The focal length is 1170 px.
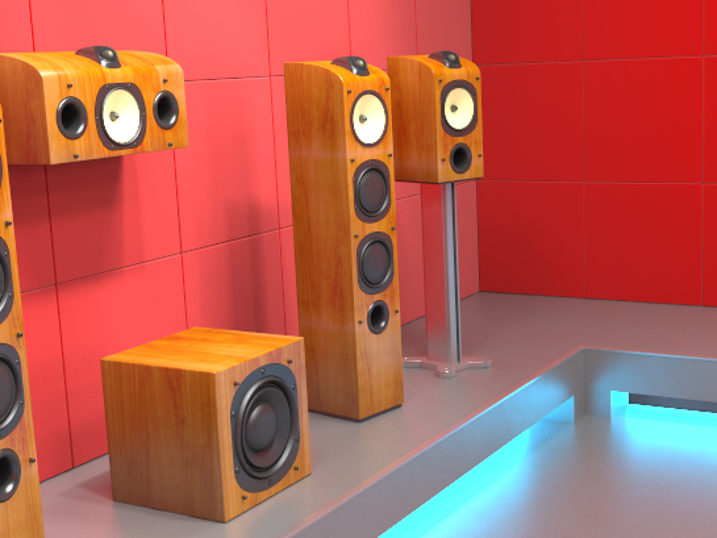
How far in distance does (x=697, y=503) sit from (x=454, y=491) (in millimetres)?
708

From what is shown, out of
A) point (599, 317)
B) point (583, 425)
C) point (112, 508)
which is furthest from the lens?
point (599, 317)

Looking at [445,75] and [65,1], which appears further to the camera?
[445,75]

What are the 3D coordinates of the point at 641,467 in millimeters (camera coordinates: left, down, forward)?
(-883, 620, 3622)

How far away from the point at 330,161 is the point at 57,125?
0.86 meters

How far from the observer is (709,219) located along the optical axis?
4620 millimetres

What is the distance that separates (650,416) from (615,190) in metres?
1.09

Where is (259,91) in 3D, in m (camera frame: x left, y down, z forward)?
(0.32, -0.57, 3.74)

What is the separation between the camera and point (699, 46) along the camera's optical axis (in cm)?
453

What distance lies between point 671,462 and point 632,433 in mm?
306

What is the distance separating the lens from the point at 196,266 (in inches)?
139

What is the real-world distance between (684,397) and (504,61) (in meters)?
1.73

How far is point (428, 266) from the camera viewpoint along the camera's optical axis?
393 cm

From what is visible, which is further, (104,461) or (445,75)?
(445,75)

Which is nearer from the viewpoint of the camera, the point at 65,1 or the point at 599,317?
the point at 65,1

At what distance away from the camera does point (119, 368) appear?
2.79 m

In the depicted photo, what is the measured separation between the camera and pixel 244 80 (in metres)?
3.67

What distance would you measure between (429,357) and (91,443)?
1275mm

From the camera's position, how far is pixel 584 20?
15.6 ft

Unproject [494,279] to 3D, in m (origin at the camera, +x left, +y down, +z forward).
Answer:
(-0.60, 0.05, 5.17)

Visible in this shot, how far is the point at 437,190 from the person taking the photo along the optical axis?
12.6ft

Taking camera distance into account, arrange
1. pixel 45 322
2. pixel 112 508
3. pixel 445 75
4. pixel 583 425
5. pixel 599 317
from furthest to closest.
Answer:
pixel 599 317 > pixel 583 425 > pixel 445 75 > pixel 45 322 > pixel 112 508

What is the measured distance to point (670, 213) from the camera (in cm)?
470
